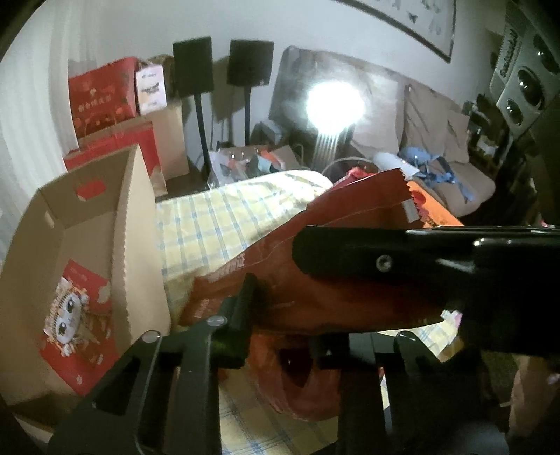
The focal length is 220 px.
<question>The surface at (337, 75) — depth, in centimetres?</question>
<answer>79.0 centimeters.</answer>
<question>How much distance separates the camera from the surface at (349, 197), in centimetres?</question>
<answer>8.9 centimeters.</answer>
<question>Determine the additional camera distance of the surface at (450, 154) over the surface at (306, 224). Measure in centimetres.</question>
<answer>114.2 centimeters.</answer>
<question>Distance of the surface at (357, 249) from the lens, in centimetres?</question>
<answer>6.4 centimeters.</answer>
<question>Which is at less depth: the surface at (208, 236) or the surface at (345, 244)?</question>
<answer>The surface at (345, 244).</answer>
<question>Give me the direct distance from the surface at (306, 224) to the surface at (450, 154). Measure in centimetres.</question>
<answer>186.0 centimeters.</answer>
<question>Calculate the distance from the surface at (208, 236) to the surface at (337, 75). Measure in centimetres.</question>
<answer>93.6 centimeters.</answer>
